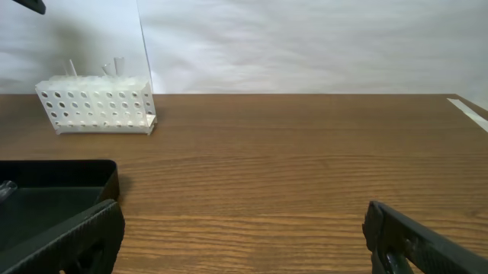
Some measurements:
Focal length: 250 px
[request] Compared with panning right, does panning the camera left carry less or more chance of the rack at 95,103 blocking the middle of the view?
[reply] More
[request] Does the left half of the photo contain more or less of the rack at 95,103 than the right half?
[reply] More
